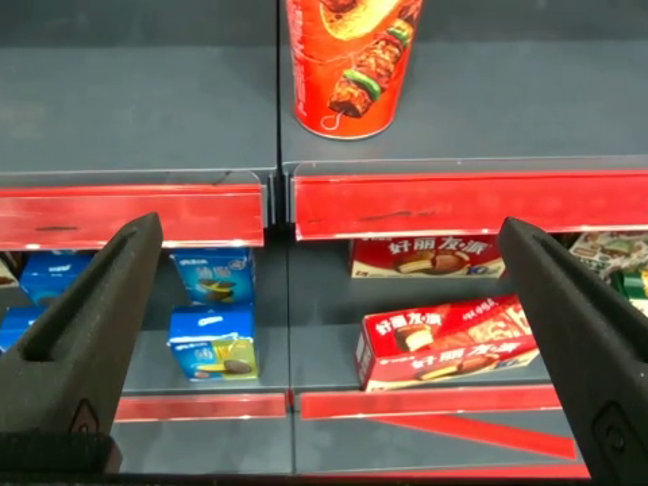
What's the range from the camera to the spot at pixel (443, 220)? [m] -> Close to 0.298 meters.
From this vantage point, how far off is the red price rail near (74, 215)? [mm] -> 257 millimeters from the camera.
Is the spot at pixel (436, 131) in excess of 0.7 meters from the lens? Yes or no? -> No
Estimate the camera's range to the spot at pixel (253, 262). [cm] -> The spot at pixel (253, 262) sits about 61.8 centimeters away.
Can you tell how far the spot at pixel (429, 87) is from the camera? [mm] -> 325 millimeters.
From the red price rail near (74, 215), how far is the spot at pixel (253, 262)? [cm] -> About 36.7 centimeters, straight-line.
